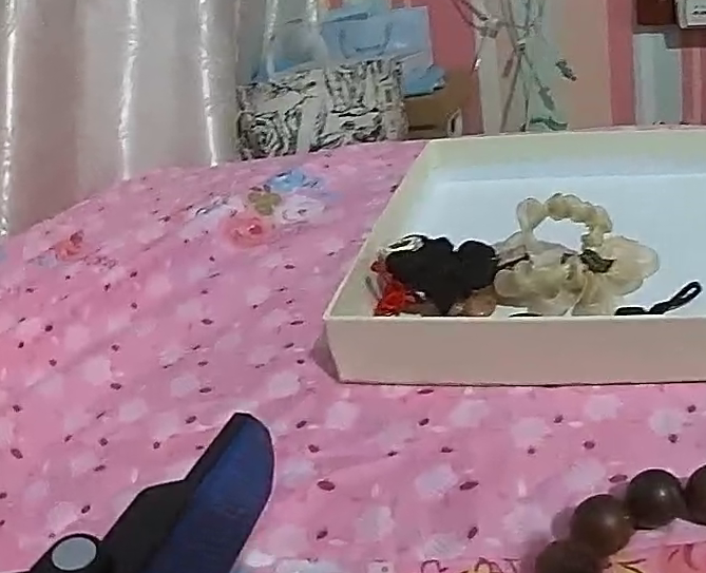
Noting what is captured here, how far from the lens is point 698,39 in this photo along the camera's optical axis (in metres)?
0.99

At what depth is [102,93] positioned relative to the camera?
62.8cm

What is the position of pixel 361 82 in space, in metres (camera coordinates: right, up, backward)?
(0.005, 0.257, -0.804)

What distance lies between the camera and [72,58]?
570 mm

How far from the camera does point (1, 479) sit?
0.843ft

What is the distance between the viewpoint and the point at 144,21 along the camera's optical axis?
2.078 ft

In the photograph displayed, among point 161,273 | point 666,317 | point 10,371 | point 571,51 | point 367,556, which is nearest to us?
point 367,556

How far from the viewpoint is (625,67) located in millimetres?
1055

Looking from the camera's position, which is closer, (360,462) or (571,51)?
(360,462)

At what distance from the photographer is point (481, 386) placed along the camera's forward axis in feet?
0.87

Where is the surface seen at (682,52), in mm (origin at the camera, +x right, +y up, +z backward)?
(578, 426, -1010)

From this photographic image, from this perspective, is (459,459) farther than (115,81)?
No

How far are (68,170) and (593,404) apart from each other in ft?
1.80

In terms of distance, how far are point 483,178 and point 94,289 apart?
0.28m

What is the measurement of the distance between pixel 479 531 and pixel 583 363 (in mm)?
85

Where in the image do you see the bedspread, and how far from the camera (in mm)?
(92, 417), 291 mm

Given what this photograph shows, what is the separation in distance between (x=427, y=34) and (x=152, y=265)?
0.86 m

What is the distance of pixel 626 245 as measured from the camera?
0.31 m
